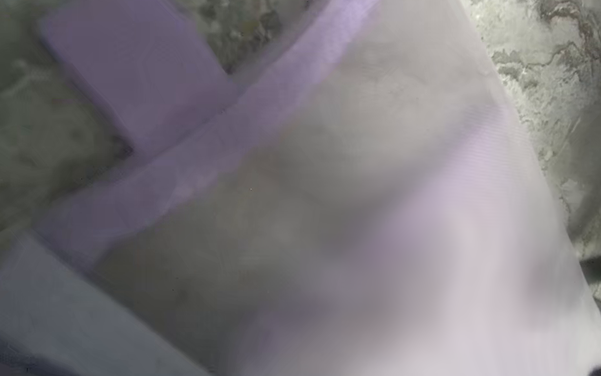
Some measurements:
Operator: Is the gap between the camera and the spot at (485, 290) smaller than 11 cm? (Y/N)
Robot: N
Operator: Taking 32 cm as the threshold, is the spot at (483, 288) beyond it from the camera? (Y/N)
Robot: N
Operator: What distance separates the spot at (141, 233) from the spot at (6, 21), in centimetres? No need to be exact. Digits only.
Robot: 4
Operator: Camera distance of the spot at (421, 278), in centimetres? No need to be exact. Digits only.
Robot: 13
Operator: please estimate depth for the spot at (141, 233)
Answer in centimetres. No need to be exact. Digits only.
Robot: 9
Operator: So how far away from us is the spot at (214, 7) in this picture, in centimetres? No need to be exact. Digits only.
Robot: 8
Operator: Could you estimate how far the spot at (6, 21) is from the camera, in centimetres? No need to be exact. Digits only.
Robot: 7
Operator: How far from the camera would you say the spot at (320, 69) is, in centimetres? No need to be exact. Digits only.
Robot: 10
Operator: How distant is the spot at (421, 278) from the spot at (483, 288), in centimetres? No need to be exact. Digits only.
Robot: 3
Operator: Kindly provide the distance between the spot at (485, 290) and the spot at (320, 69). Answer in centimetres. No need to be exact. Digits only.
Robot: 10
